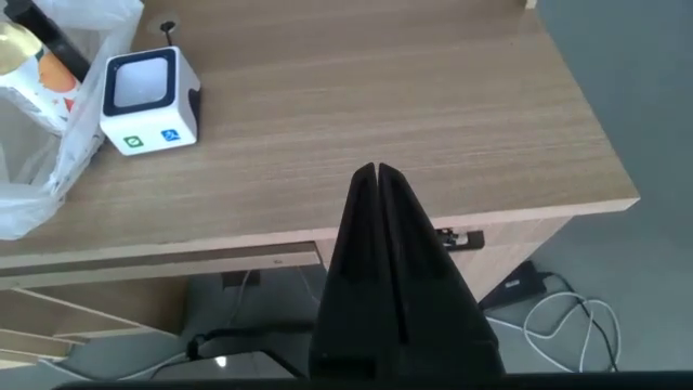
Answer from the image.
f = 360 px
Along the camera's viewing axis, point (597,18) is 171.3 centimetres out.
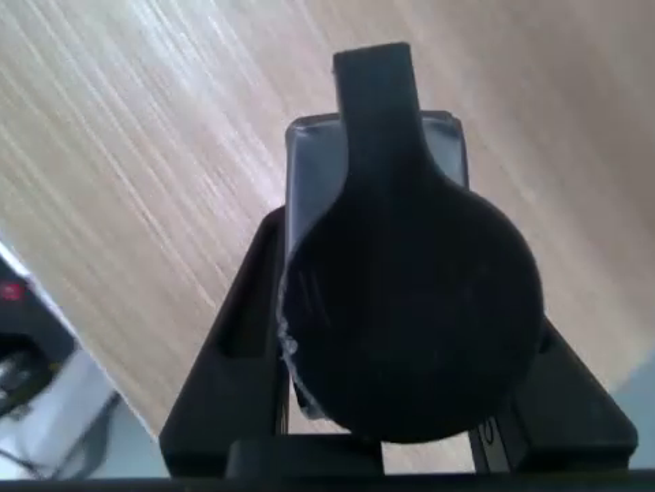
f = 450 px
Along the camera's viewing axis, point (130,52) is 24.2 centimetres out.
